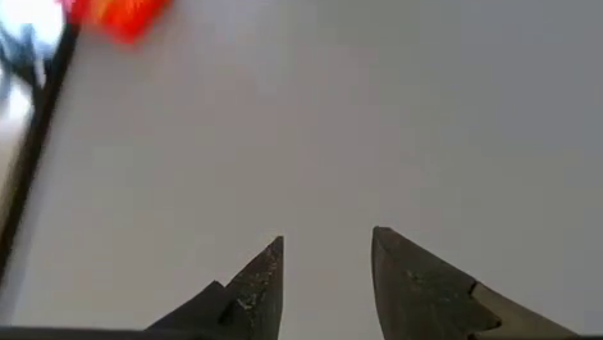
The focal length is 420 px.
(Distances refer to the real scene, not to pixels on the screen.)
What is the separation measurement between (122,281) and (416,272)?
29.9 cm

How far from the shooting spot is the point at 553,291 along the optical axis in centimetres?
21.2

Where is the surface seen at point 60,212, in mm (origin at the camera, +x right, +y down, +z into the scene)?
(-234, 41, 388)

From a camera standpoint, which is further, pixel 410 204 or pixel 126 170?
pixel 126 170

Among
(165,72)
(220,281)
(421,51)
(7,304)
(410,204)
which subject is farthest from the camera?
(165,72)

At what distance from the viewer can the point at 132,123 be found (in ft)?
1.345

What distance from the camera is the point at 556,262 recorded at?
217 mm

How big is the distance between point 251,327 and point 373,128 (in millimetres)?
248

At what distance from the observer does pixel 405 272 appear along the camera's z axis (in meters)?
0.079

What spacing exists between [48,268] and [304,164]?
10.00 inches

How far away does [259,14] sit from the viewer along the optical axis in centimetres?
41.3

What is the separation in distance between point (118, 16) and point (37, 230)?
0.246 m

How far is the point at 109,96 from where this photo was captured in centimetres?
44.9

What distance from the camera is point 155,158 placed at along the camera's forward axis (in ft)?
1.219

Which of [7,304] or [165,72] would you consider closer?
[7,304]

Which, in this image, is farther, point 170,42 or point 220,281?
point 170,42

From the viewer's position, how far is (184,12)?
469 millimetres

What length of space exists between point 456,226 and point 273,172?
0.135m

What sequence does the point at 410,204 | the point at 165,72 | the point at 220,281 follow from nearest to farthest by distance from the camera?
the point at 410,204 → the point at 220,281 → the point at 165,72

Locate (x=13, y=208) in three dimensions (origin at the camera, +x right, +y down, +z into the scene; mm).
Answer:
(-298, 40, 409)

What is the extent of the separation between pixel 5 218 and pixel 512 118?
0.460 m

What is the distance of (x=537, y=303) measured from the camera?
212 mm

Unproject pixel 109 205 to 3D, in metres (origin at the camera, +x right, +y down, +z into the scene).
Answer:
(-0.175, 0.033, 0.366)
